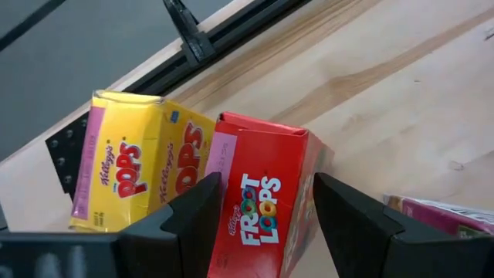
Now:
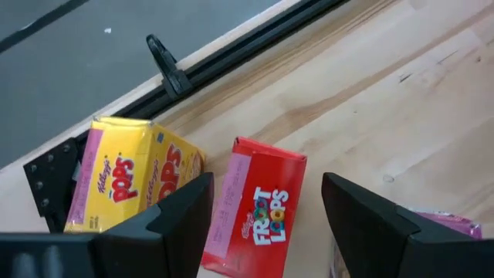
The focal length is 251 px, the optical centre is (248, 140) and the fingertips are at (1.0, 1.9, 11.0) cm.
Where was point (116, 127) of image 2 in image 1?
[120, 104]
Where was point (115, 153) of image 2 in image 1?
[119, 137]
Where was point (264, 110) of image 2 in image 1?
[300, 79]
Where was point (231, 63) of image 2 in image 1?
[262, 23]
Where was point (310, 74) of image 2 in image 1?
[360, 33]
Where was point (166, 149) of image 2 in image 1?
[182, 129]
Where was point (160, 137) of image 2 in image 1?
[175, 116]
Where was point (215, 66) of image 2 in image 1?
[242, 26]
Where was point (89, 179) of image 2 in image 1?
[91, 168]
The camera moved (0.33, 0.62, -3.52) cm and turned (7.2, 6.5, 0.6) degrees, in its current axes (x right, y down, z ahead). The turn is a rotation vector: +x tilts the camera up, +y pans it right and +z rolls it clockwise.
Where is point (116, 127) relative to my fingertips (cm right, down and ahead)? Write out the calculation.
Same point in image 1: (120, 104)
Lens distortion: small
Without the rotation = (120, 104) rotated by (-7.2, -6.5, -0.6) degrees = (83, 136)
Disparity in x = 83 - 116 = -33 px
Pixels from centre = 83 - 248 = -165 px
Depth = (focal length * move right - pixels from centre * move ahead) / disparity = (251 * 0.33 - (-165) * (-3.52)) / (-33) = (82.83 - 580.8) / (-33) = -497.97 / (-33) = 15.1 cm
Right of the camera = (x - centre x) * depth / focal length = (116 - 248) * 15.1 / 251 = -7.9 cm
Down from the camera = (y - centre y) * depth / focal length = (127 - 140) * 15.1 / 251 = -0.8 cm
From the fingertips = (right, down, depth) - fingertips = (-7.9, -0.8, 15.1) - (1.0, 1.9, 11.0) = (-8.9, -2.7, 4.1) cm
Between the fingers? no
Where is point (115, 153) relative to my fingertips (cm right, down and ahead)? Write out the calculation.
Same point in image 1: (119, 137)
Lens distortion: small
Without the rotation = (119, 137) rotated by (-7.2, -6.5, -0.6) degrees = (80, 171)
Disparity in x = 80 - 115 = -35 px
Pixels from centre = 80 - 248 = -168 px
Depth = (focal length * move right - pixels from centre * move ahead) / disparity = (251 * 0.33 - (-168) * (-3.52)) / (-35) = (82.83 - 591.36) / (-35) = -508.53 / (-35) = 14.5 cm
Right of the camera = (x - centre x) * depth / focal length = (115 - 248) * 14.5 / 251 = -7.7 cm
Down from the camera = (y - centre y) * depth / focal length = (153 - 140) * 14.5 / 251 = 0.8 cm
From the fingertips = (right, down, depth) - fingertips = (-7.7, 0.8, 14.5) - (1.0, 1.9, 11.0) = (-8.7, -1.1, 3.5) cm
Between the fingers? no
